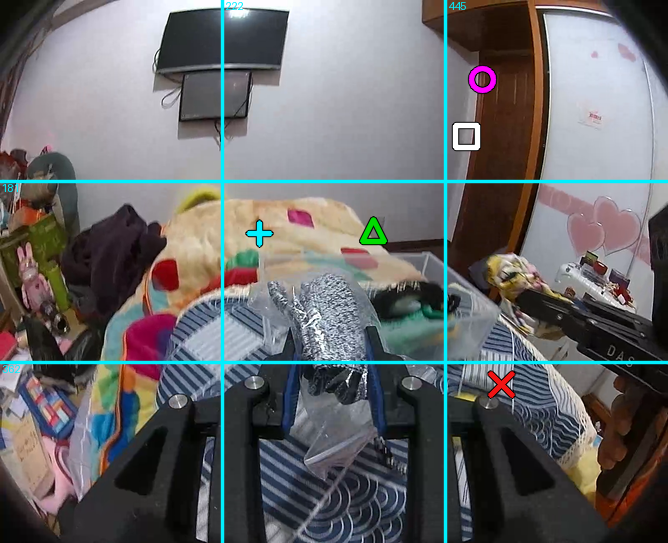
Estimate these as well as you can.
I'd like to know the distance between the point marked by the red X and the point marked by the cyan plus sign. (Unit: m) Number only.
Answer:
0.66
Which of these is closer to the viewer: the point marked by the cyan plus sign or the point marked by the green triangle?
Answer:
point marked by the cyan plus sign
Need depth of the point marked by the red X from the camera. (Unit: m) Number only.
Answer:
0.24
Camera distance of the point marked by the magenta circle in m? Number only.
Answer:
1.52
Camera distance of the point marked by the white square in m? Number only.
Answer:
1.88
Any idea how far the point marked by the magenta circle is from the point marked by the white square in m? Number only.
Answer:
0.62
